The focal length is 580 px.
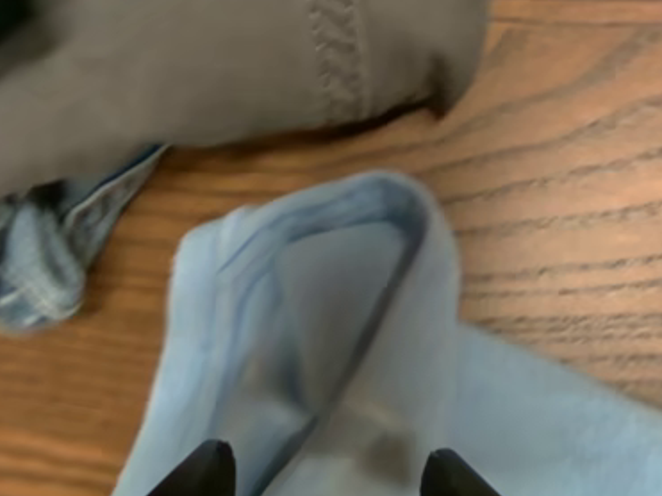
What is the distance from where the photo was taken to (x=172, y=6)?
0.354ft

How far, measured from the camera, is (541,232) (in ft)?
0.472

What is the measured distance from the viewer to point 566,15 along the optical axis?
14.7 centimetres

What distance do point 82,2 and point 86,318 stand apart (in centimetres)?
9.3

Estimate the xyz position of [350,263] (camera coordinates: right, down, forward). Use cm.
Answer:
(0.5, 0.4, 14.6)

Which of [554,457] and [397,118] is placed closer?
[554,457]

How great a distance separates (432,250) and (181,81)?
69 millimetres

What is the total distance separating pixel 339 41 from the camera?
4.60 inches

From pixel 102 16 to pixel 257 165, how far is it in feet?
0.200

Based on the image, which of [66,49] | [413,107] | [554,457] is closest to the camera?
[66,49]

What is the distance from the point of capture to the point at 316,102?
124mm

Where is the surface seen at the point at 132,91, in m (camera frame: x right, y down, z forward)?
(-0.037, -0.029, 0.110)

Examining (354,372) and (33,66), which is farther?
(354,372)

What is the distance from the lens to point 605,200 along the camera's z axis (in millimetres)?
141

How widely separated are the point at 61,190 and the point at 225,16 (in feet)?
0.213

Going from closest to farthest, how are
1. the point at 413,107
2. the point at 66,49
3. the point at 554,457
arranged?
the point at 66,49
the point at 554,457
the point at 413,107

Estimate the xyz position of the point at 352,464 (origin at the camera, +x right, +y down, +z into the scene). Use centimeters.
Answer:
(0.5, 5.3, 13.9)

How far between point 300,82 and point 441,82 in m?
0.032

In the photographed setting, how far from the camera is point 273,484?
142 millimetres

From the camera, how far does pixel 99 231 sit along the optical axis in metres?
0.158

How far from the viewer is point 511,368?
0.457 feet

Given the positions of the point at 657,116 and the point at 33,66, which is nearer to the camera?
the point at 33,66

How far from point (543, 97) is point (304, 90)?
2.53 inches
